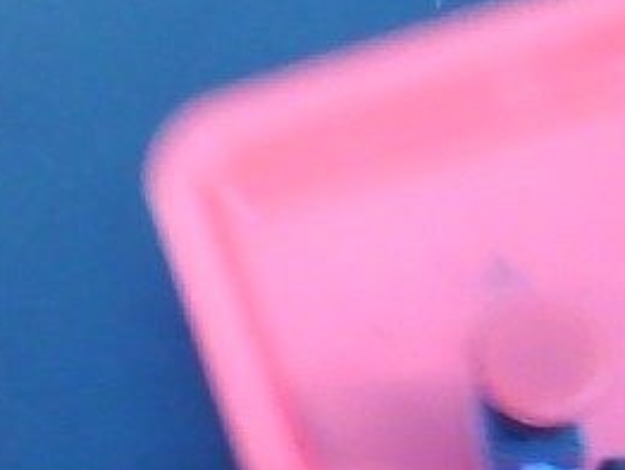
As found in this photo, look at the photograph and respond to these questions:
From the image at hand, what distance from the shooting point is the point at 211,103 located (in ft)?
1.591

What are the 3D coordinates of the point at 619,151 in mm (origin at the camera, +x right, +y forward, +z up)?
(117, 453, 32)

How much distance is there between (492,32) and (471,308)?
109mm

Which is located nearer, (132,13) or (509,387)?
(509,387)

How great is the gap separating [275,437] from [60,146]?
0.176m

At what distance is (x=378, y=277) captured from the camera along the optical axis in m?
0.429

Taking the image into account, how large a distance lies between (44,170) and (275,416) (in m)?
0.164

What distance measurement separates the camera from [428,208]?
1.459ft

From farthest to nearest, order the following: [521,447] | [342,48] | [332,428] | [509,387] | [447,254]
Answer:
[342,48]
[447,254]
[332,428]
[521,447]
[509,387]

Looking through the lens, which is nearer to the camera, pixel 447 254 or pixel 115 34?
pixel 447 254

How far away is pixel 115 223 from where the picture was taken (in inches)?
17.90

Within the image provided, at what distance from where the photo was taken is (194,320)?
1.404ft

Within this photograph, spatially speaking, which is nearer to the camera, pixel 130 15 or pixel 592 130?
pixel 592 130

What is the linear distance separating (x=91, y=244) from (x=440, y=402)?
14.8cm

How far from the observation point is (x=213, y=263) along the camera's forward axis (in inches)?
15.82

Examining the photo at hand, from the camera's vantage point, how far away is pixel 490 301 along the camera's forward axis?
42.1cm

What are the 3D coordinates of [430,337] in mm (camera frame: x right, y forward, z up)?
(42, 414, -36)

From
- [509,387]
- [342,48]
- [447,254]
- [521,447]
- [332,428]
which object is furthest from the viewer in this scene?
[342,48]

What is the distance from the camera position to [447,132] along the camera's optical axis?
46.3 centimetres

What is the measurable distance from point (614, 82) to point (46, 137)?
0.754 feet

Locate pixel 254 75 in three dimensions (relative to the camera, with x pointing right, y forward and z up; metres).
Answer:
(-0.024, 0.492, 0.067)

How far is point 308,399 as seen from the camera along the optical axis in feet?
1.325

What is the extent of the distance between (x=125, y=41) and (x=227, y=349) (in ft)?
0.593
